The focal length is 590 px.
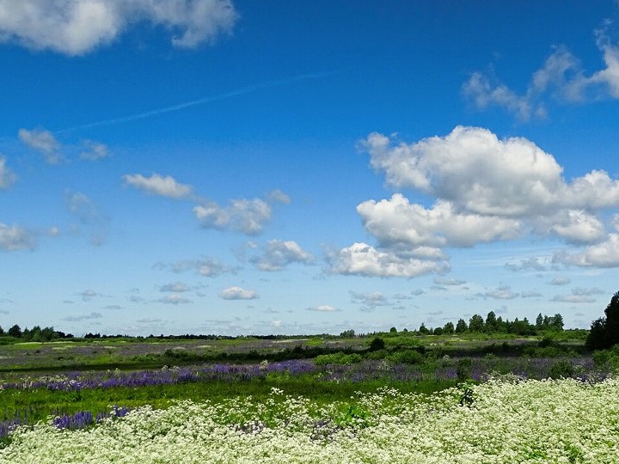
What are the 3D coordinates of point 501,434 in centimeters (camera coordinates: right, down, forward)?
(370, 390, 1097)

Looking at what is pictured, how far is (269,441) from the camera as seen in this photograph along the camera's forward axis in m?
11.1

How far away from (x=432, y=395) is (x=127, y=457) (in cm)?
1157

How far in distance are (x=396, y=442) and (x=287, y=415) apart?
20.0ft

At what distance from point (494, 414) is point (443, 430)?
1.75 meters

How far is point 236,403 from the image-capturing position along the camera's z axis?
19.1 meters

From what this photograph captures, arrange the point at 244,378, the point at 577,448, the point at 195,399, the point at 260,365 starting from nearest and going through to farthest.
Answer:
the point at 577,448 < the point at 195,399 < the point at 244,378 < the point at 260,365

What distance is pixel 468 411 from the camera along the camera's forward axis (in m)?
13.7

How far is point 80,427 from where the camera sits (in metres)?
16.7

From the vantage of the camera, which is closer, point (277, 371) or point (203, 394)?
point (203, 394)

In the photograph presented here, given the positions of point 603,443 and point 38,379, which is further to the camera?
point 38,379

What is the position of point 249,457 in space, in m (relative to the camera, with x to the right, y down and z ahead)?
(-0.99, 3.84, 10.08)

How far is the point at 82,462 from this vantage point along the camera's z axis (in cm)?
1077

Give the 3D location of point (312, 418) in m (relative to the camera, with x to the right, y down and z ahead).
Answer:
(0.10, 4.95, 15.54)

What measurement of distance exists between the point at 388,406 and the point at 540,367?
48.5 feet

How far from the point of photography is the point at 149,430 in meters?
15.0

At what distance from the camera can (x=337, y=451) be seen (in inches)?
387

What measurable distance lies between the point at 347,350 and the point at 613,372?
28371 mm

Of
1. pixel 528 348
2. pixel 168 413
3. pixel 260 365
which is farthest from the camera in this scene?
pixel 528 348

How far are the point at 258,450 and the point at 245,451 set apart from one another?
1.91 ft

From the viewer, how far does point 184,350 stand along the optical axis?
60949 mm

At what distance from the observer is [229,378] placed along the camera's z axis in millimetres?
30800

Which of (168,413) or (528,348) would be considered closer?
(168,413)
